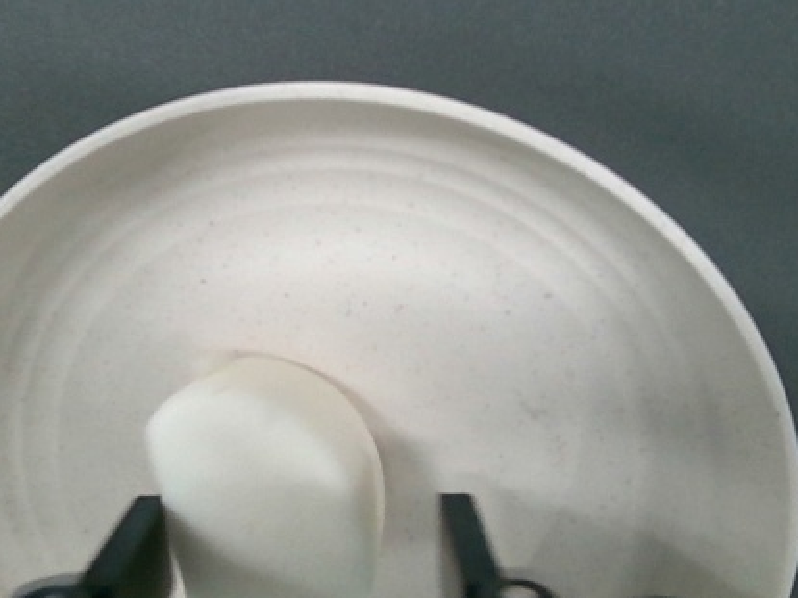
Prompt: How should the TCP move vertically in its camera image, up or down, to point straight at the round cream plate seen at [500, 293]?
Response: up

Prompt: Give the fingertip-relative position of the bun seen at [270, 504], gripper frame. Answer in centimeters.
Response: 0.6 to the left / 2.0 up / 1.6 back

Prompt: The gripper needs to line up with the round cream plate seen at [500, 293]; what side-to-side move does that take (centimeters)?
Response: 4.4 to the right

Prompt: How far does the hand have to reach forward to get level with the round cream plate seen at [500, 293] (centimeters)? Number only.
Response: 0.8

